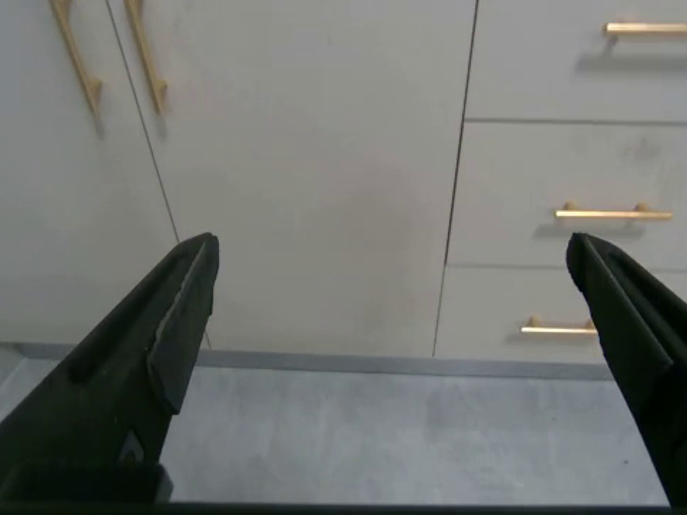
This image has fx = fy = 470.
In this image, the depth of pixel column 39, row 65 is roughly 52.7 cm.
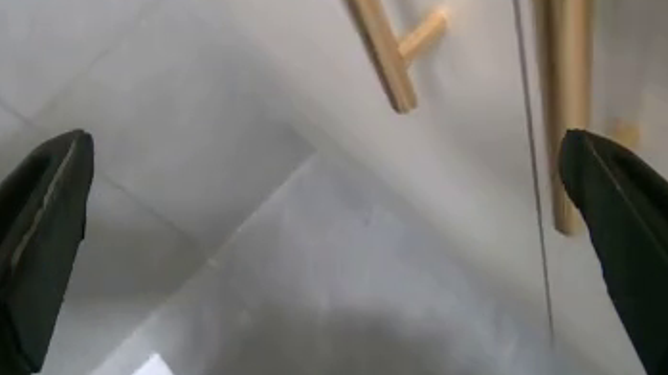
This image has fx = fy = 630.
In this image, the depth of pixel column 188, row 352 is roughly 88.8 cm.
